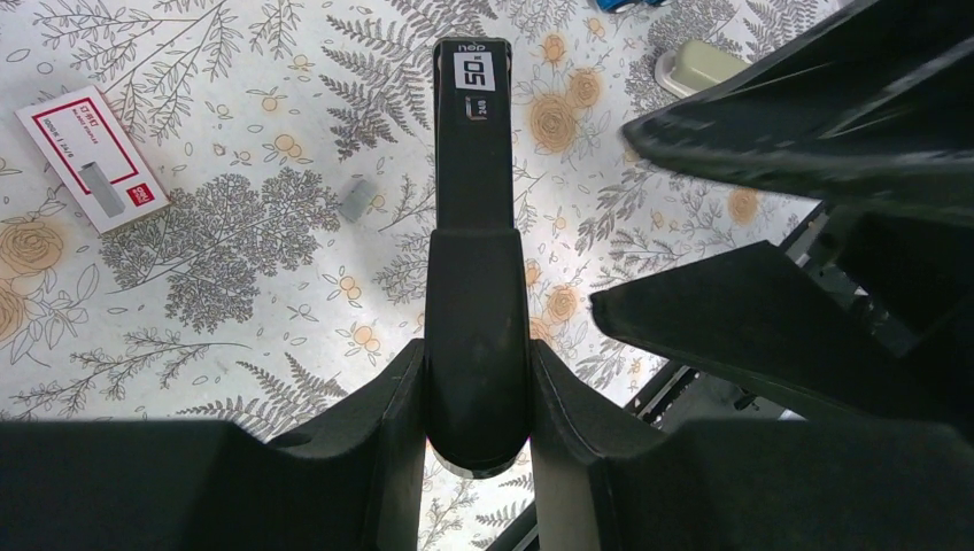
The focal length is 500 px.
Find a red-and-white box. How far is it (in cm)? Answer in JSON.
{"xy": [93, 173], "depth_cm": 25.5}
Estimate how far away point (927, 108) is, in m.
0.098
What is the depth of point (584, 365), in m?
0.410
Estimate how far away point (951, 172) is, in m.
0.084
